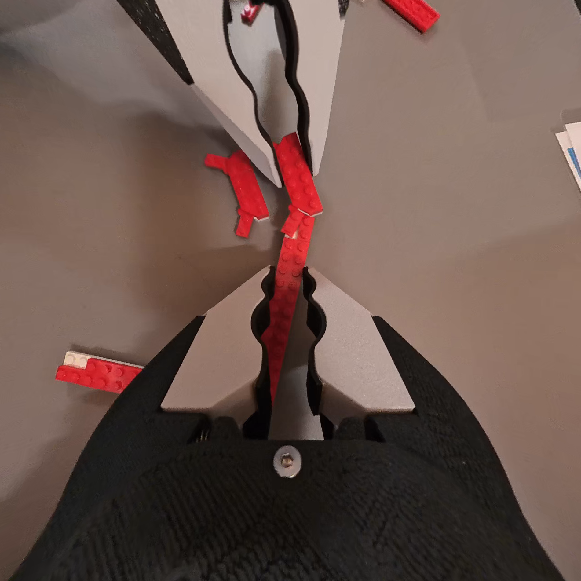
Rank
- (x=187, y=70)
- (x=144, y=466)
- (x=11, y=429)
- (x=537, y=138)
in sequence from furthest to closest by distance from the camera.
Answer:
(x=537, y=138), (x=11, y=429), (x=187, y=70), (x=144, y=466)

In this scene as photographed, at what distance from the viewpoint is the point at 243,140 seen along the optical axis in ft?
0.414

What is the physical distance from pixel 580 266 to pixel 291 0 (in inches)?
9.00

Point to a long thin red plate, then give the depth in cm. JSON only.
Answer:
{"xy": [287, 283], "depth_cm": 15.0}

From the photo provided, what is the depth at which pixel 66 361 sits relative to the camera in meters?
0.150

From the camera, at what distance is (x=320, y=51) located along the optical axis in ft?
0.343

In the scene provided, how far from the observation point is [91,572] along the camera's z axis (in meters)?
0.038

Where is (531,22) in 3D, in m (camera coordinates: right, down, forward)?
(0.186, -0.206, 0.190)

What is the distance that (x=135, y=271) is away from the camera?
163mm

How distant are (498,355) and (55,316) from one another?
0.937 ft

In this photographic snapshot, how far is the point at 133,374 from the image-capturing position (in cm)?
14.7

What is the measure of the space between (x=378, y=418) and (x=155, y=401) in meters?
0.058

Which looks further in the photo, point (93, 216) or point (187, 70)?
point (93, 216)

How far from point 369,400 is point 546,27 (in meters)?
0.317

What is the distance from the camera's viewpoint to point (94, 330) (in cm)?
15.7

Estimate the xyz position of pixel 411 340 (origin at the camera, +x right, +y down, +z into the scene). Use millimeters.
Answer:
(79, 32, 159)

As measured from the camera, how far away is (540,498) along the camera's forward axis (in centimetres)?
14.7
